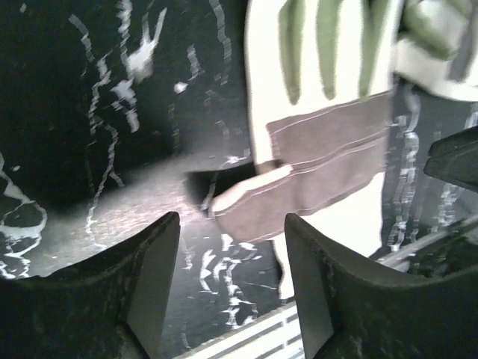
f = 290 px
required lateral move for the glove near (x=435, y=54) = Right
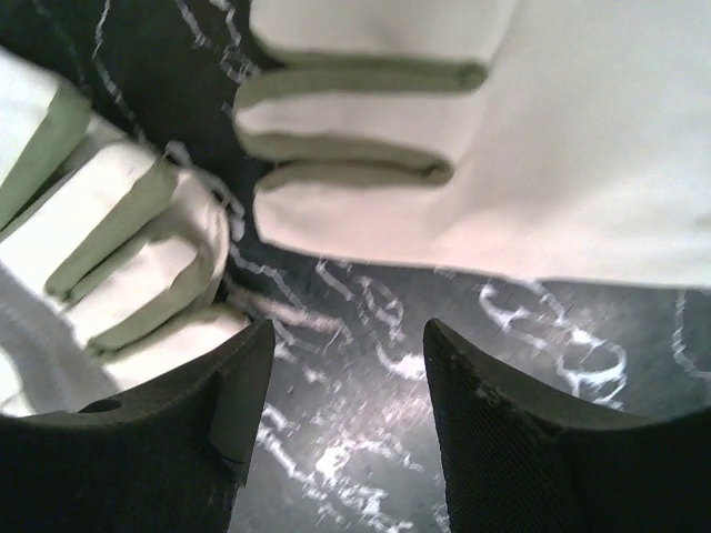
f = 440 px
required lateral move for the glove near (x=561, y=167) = Right
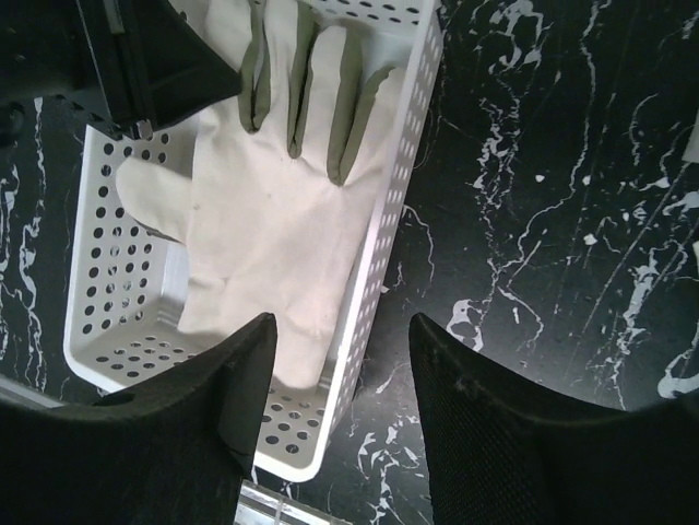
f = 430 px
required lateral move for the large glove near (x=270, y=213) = Left
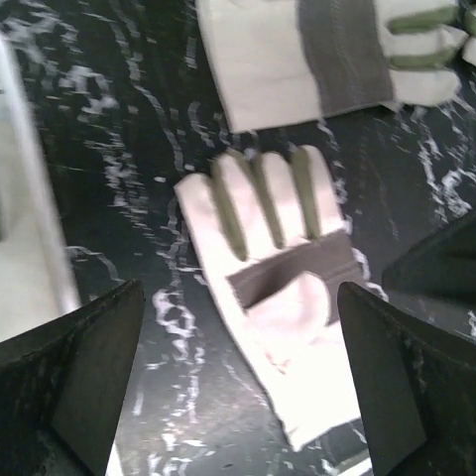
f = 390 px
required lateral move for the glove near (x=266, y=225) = Right
